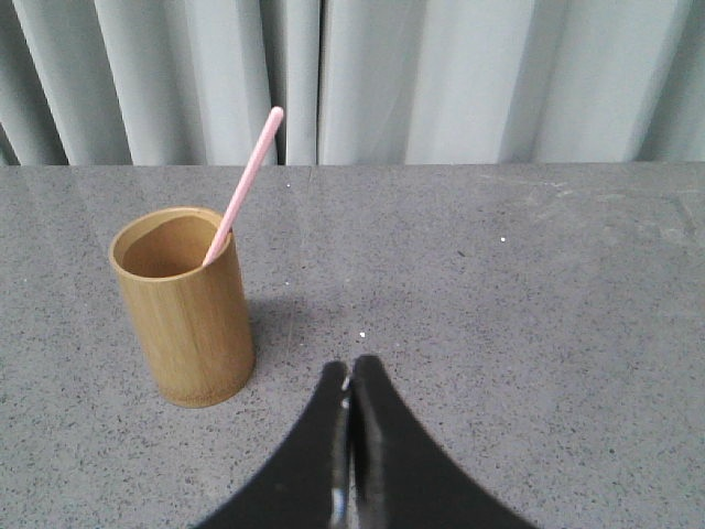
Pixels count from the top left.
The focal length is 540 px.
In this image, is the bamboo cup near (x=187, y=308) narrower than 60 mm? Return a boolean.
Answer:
False
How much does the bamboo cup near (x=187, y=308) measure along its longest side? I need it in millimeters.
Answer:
148 mm
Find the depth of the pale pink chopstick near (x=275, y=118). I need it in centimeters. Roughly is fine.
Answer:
33 cm
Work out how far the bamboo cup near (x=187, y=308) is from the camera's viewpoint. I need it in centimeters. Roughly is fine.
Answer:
35 cm
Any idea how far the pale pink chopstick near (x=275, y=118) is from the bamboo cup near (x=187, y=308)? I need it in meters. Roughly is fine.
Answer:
0.13 m
